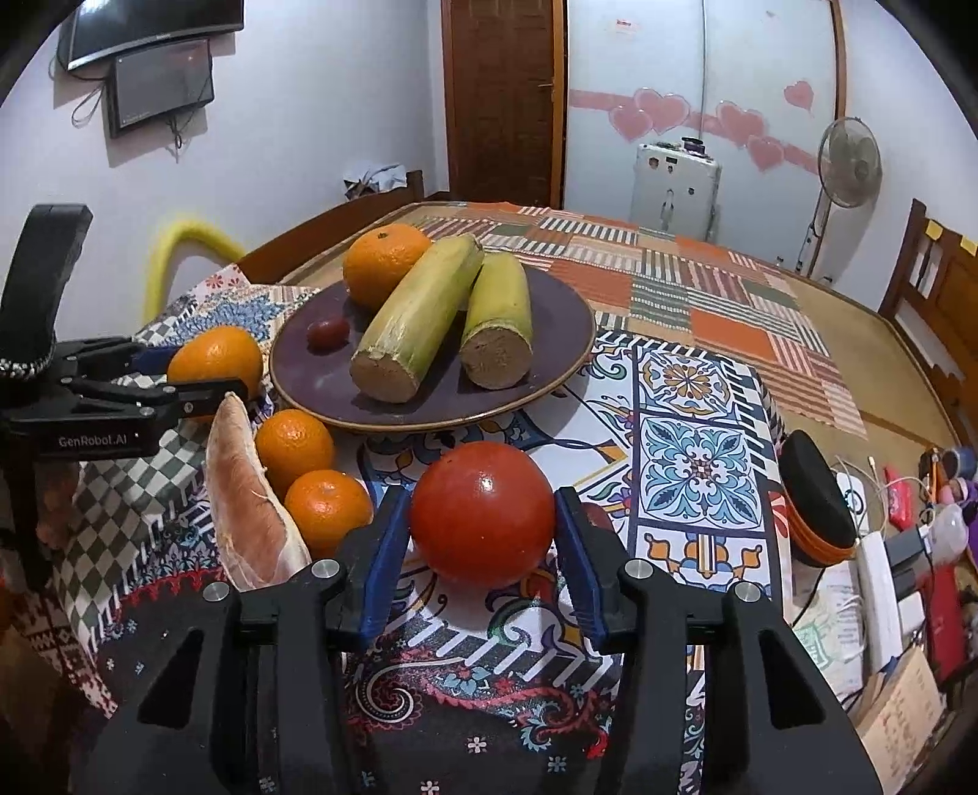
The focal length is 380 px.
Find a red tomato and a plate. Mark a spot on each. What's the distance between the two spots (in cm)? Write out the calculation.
Red tomato: at (483, 514), depth ≈ 10.1 cm
Plate: at (428, 404), depth ≈ 17.8 cm
Gap across the image ≈ 3.9 cm
Depth gap = 17.8 − 10.1 = 7.7 cm
Straight-line distance = √(gap across the image² + depth gap²) = √(3.9² + 7.7²) = 8.6 cm
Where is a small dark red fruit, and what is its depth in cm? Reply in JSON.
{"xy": [327, 334], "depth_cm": 21.5}
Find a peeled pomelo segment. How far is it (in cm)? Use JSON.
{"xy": [251, 508], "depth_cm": 11.1}
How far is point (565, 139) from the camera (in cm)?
157.1
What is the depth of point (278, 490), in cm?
13.6
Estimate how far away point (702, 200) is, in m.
1.19
